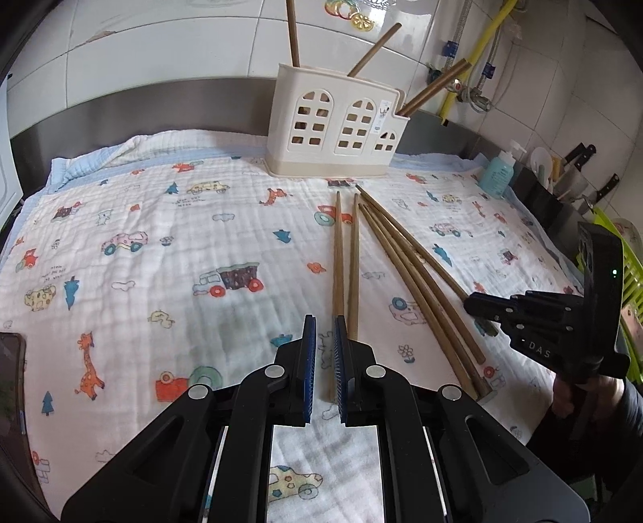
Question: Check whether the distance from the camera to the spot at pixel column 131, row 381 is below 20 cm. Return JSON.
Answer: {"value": true}

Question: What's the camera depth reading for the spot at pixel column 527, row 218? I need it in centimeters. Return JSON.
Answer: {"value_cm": 45.7}

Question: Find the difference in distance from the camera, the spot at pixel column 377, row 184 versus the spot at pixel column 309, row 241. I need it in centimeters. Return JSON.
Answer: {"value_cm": 12.3}

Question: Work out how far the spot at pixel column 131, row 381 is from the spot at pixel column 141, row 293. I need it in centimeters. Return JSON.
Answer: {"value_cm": 6.8}

